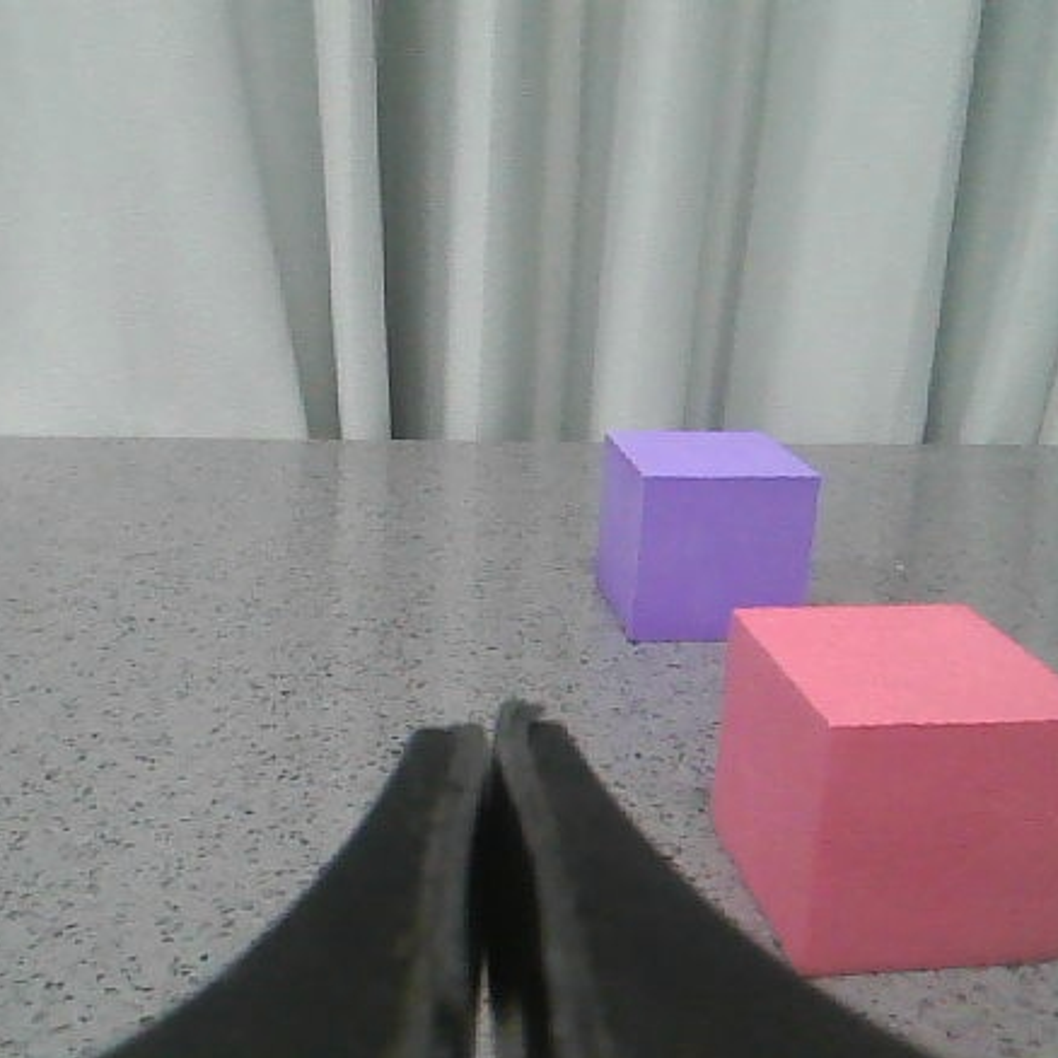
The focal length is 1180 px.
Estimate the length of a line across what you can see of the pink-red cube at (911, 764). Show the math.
Real size ≈ 8.0 cm
Opposite edges: (911, 607), (911, 967)
Size in pixels = 967 − 607 = 360 px
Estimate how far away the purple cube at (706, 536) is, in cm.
43.1
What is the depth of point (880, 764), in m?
0.233
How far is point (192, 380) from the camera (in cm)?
63.6
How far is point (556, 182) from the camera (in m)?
0.643
